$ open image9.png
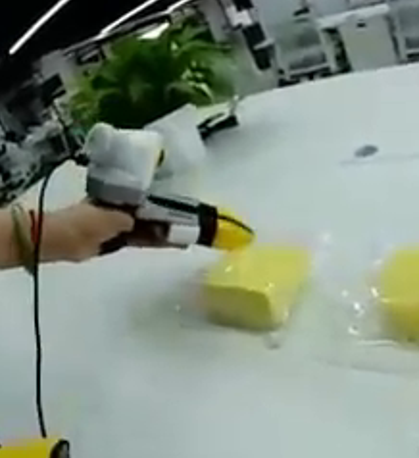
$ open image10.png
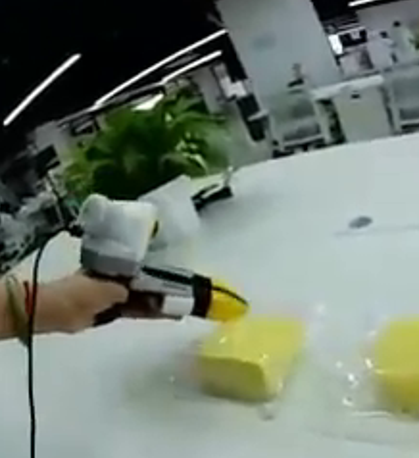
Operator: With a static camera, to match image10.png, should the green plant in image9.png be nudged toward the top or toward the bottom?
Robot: toward the bottom
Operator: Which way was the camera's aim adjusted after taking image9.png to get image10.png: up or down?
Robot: up
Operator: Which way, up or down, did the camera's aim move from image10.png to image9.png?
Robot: down
